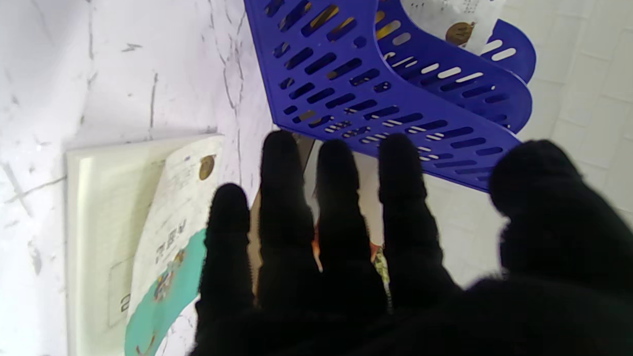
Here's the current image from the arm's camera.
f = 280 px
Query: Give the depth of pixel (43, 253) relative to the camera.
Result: Around 166 millimeters.
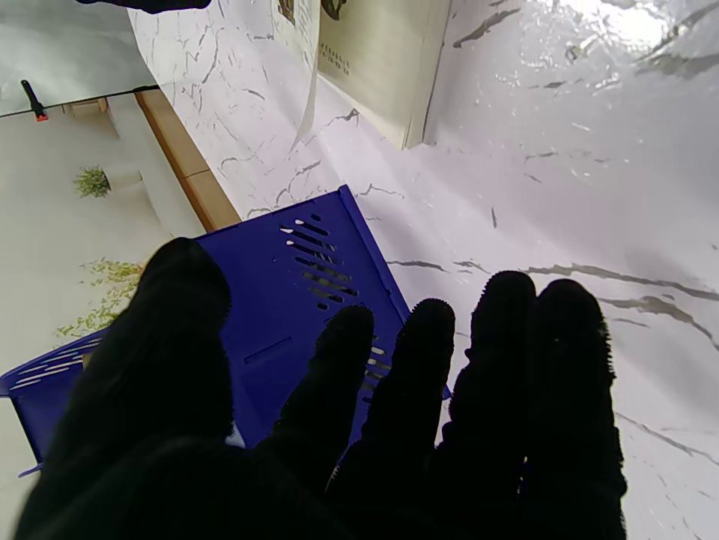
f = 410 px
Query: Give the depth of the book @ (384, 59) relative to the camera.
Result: Around 191 millimeters.
